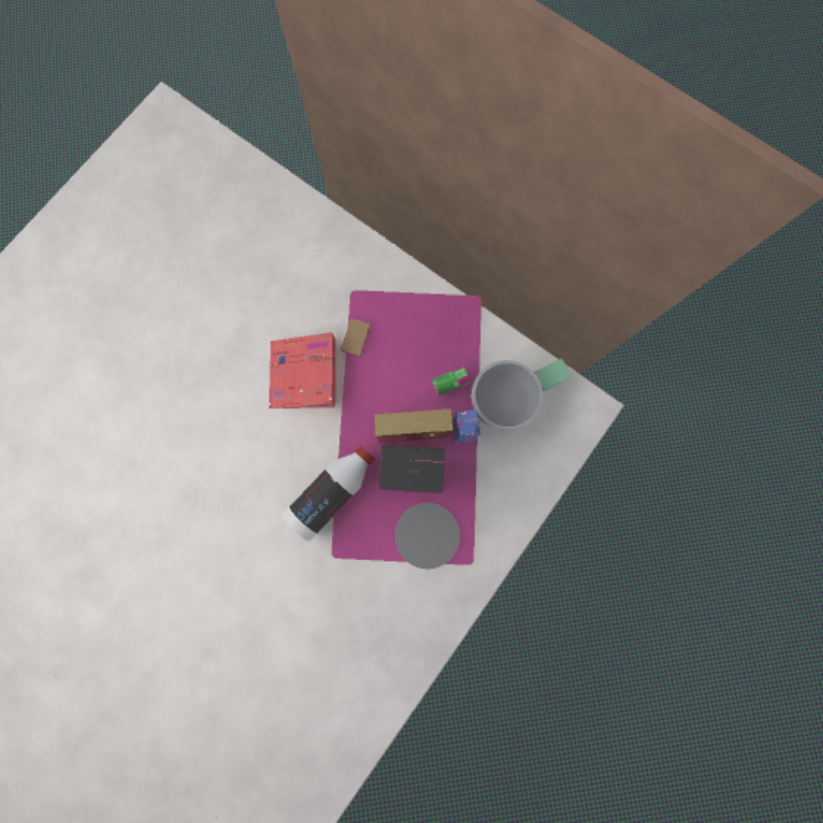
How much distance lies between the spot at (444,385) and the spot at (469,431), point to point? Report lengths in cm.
10 centimetres

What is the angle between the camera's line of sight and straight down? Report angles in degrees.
9°

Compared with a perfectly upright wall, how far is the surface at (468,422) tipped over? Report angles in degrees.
90°

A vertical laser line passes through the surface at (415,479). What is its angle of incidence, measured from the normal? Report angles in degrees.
0°

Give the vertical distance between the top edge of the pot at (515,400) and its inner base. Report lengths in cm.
4 centimetres

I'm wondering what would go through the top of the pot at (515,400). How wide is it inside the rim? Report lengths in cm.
9 centimetres

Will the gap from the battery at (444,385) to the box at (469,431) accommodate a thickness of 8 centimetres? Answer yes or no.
No

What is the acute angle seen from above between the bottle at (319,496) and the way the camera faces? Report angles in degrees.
43°

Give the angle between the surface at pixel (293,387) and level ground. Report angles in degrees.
20°

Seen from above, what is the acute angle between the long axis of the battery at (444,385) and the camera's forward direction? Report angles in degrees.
67°

